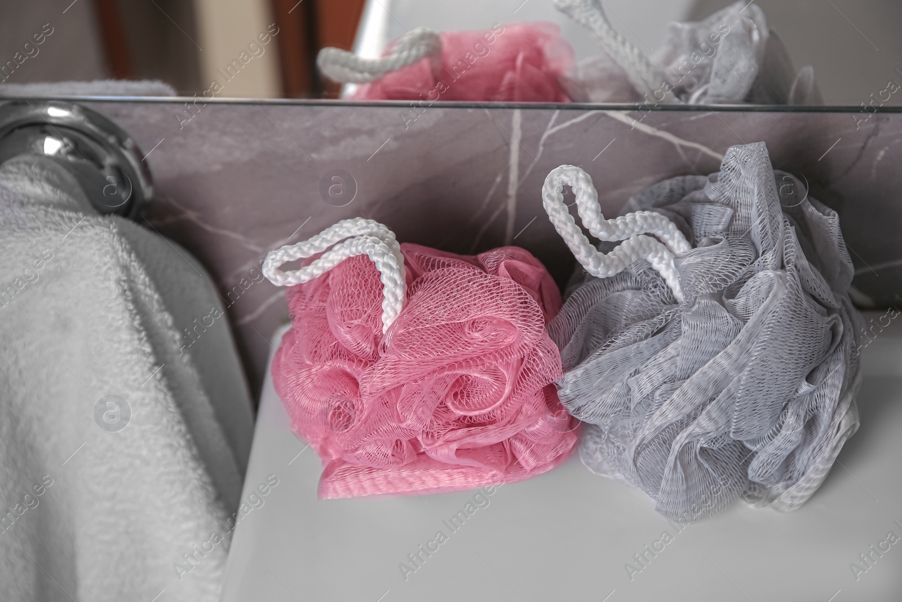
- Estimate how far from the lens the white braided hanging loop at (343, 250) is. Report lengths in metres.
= 0.341
